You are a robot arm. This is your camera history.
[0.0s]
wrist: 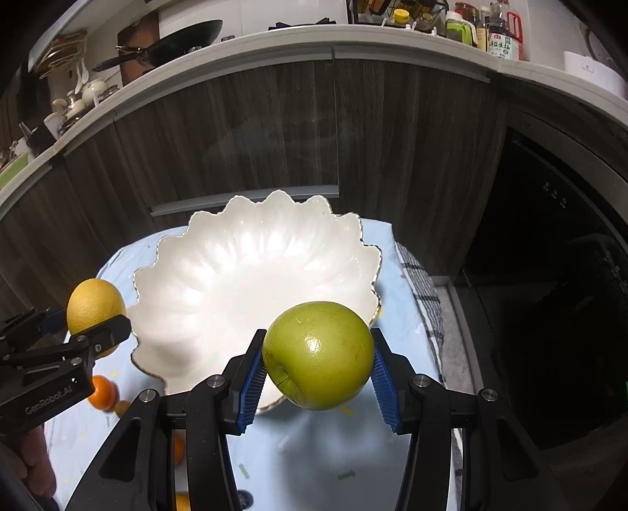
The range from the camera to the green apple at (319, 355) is 8.5 cm.
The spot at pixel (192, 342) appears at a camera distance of 24.0 cm.
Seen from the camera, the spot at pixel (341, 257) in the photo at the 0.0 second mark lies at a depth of 27.4 cm.
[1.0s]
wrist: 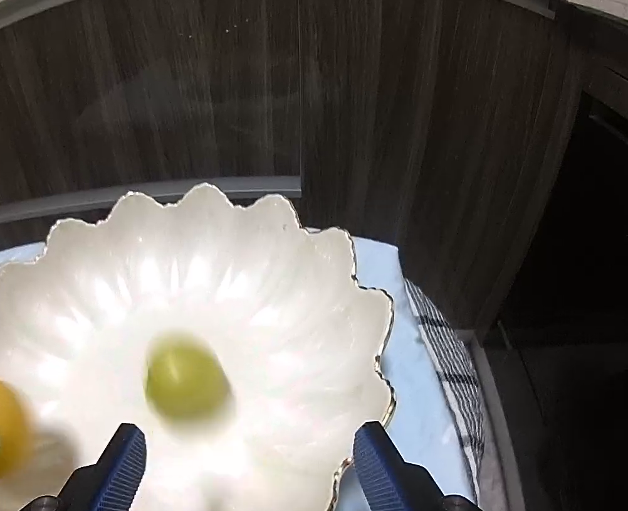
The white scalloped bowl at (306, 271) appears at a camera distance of 26.1 cm.
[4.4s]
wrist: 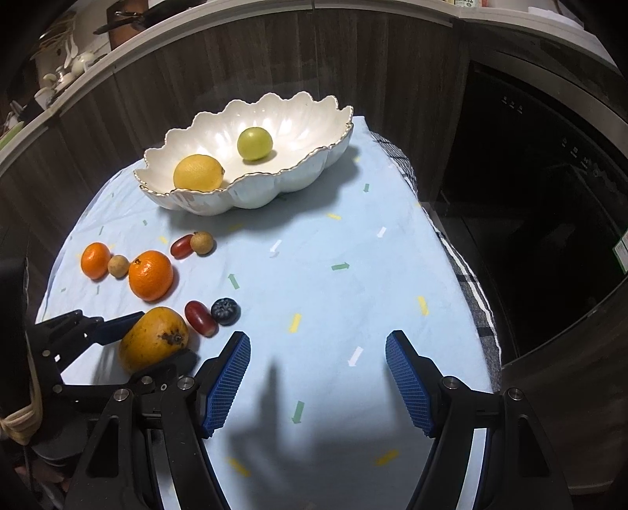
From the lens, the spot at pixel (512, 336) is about 41.3 cm away.
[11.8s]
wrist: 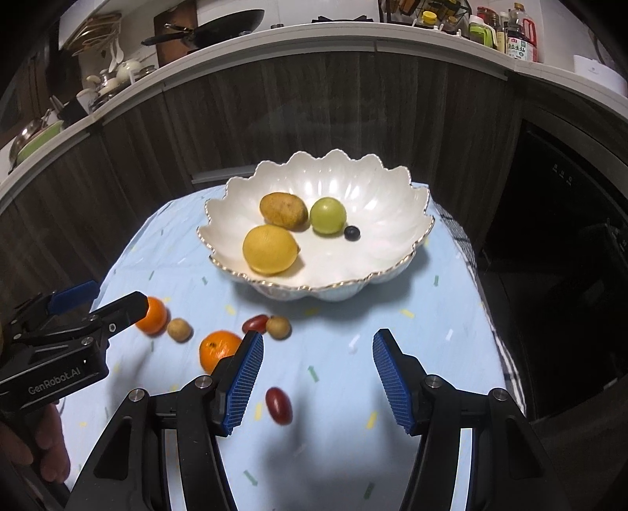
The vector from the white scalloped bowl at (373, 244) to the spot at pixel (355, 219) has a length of 5.8 cm.
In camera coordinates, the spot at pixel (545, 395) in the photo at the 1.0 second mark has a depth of 53.4 cm.
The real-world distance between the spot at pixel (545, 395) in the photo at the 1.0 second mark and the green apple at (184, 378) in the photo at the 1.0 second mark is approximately 59.5 cm.
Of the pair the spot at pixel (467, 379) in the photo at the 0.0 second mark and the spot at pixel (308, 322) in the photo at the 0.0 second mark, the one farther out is the spot at pixel (467, 379) in the photo at the 0.0 second mark.
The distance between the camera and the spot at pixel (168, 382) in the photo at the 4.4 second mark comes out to 11.9 cm.
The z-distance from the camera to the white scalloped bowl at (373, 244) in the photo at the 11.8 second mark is 29.8 cm.
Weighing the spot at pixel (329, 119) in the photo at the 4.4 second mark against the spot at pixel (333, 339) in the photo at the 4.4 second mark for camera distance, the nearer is the spot at pixel (333, 339) in the photo at the 4.4 second mark.
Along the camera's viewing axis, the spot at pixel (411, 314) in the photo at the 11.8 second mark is 23.0 cm out.
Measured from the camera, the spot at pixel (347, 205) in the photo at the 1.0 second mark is 59.6 cm away.
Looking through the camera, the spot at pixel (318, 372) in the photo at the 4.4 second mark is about 14.7 cm away.
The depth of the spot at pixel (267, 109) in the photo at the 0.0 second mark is 42.3 cm.
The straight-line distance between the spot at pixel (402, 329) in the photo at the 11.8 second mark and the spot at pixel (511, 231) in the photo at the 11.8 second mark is 57.2 cm.
